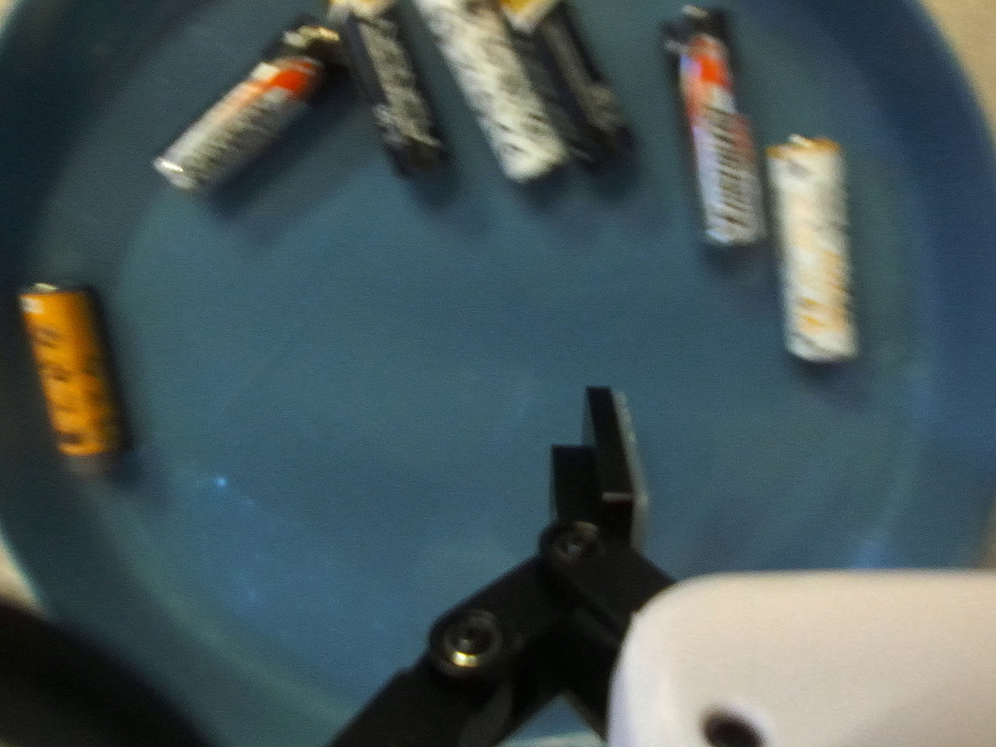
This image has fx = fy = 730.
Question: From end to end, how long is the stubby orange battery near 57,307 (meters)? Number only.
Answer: 0.048

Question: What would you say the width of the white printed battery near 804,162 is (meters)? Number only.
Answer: 0.015

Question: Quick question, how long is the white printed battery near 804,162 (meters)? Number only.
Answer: 0.052

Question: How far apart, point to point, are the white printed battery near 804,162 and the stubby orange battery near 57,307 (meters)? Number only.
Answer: 0.178

